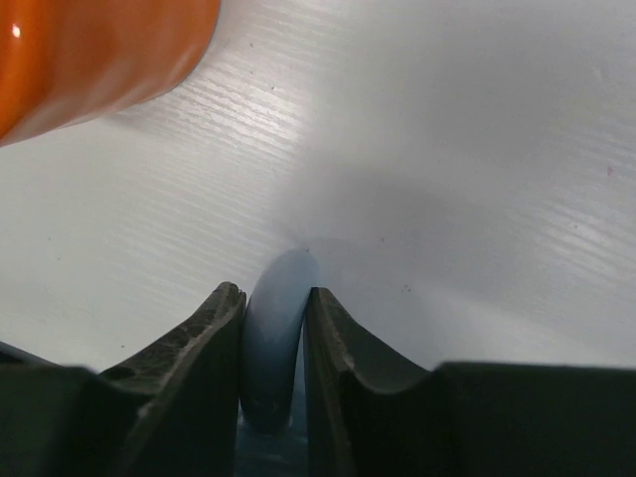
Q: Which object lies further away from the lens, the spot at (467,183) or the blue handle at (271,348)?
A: spot at (467,183)
